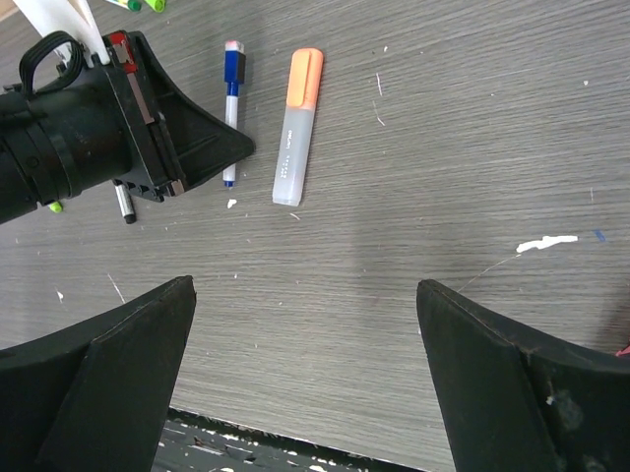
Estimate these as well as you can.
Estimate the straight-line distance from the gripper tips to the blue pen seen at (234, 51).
The blue pen seen at (234, 51) is 226 millimetres away.
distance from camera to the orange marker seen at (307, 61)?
I'd estimate 280 millimetres.
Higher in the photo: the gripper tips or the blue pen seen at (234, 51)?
The blue pen seen at (234, 51) is higher in the photo.
